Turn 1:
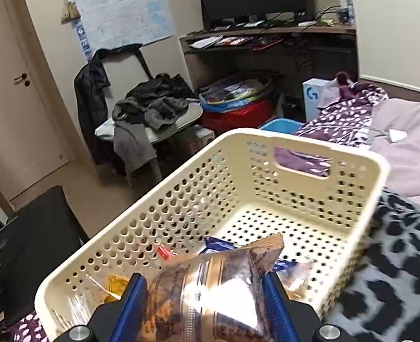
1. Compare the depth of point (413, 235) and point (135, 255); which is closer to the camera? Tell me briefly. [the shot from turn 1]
Point (413, 235), it seems.
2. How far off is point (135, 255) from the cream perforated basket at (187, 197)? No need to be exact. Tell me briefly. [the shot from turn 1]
The distance is about 83 mm.
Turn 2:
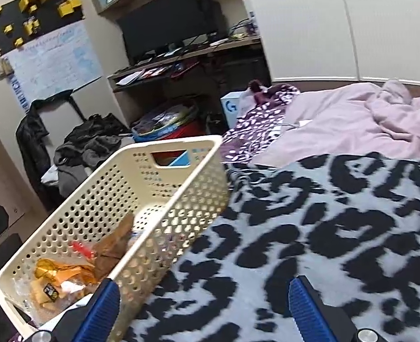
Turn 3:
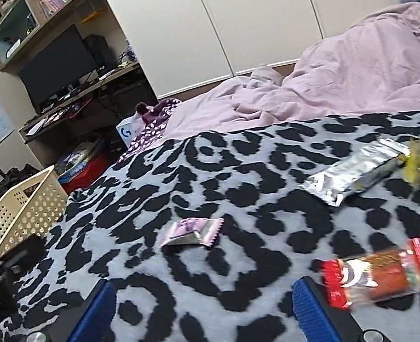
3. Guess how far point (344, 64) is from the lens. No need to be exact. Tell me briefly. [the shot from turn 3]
I'd say 684 mm.
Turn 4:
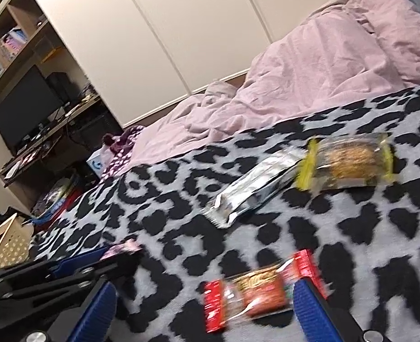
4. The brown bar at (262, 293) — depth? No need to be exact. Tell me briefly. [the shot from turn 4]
Depth: 143 mm.
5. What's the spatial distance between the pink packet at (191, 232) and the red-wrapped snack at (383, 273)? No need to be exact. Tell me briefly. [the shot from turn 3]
Estimated: 138 mm.
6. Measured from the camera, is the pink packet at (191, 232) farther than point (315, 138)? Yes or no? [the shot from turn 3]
No
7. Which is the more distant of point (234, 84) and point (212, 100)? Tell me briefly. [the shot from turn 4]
I think point (234, 84).
